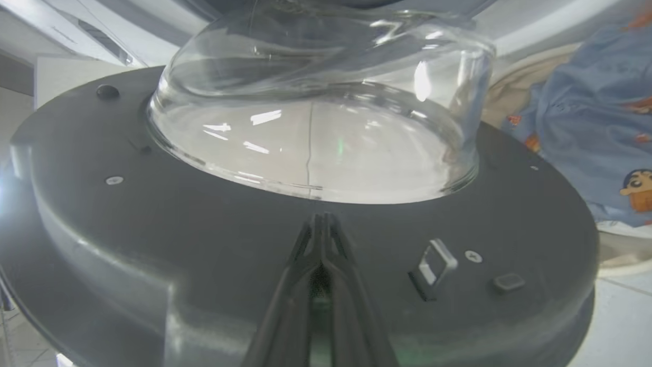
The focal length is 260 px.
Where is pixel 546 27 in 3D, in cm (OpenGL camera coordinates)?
(24.5, 17.4, -28.1)

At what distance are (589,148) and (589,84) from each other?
7.0 centimetres

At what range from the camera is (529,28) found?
0.957 ft

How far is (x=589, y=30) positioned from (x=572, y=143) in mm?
119

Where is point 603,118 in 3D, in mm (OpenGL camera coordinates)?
(288, 67, -261)

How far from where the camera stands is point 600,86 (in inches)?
9.89

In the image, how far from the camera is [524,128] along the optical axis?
355mm

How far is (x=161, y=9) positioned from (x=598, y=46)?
0.446m

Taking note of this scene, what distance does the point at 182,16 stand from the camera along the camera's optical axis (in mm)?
250

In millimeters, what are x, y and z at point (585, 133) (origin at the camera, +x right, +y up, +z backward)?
(287, 55, -281)

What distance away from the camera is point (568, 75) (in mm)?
282

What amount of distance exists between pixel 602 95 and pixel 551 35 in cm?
8.9

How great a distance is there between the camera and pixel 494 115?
434 millimetres

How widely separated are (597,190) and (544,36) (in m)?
0.188

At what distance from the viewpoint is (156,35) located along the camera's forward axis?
28.4cm

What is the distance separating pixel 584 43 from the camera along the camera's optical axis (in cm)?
27.0

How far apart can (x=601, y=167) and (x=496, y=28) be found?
0.196 m

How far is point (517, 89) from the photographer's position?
1.272 ft
